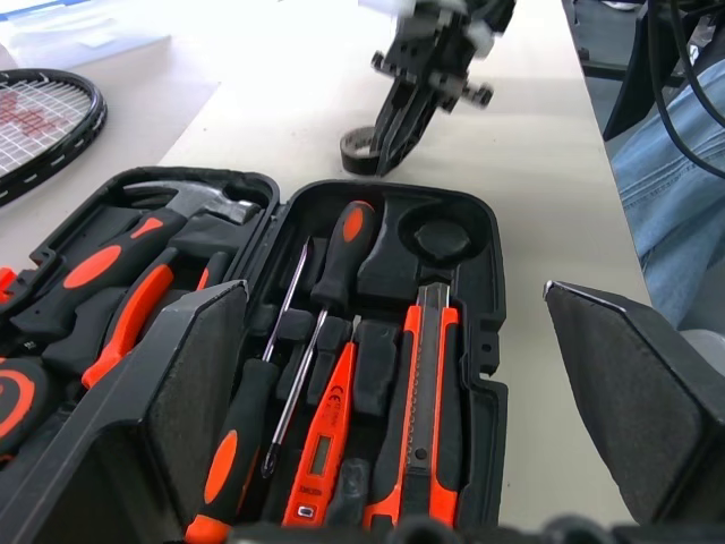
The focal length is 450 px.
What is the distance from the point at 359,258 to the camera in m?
0.273

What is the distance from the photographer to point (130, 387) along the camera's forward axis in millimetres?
62

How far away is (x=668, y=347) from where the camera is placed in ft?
0.221

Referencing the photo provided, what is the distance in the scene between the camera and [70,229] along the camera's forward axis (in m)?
0.303

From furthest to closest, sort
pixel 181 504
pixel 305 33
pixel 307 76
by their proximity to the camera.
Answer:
pixel 305 33 > pixel 307 76 > pixel 181 504

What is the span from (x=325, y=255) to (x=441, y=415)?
12.5 centimetres

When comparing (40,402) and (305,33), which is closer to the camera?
(40,402)

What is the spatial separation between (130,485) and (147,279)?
0.224 m

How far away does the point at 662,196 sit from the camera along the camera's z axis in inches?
29.55

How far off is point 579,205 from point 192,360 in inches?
12.88

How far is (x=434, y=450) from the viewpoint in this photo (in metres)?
0.196

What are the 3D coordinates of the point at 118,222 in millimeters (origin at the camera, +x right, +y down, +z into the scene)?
(-169, -35, 309)

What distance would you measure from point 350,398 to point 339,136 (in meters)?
0.268

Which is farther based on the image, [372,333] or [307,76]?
[307,76]

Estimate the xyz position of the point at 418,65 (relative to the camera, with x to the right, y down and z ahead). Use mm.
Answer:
(38, -141, 304)

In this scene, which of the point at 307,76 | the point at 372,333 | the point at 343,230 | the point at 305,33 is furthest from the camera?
the point at 305,33

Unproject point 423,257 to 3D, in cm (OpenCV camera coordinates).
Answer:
(3.7, -0.9, 27.8)

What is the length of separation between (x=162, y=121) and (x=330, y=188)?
0.252 metres

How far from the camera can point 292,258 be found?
0.283 m

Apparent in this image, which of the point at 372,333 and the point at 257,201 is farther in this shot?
the point at 257,201

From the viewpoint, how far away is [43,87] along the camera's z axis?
1.649ft

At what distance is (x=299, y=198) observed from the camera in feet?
1.008

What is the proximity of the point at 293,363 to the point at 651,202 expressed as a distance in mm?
776
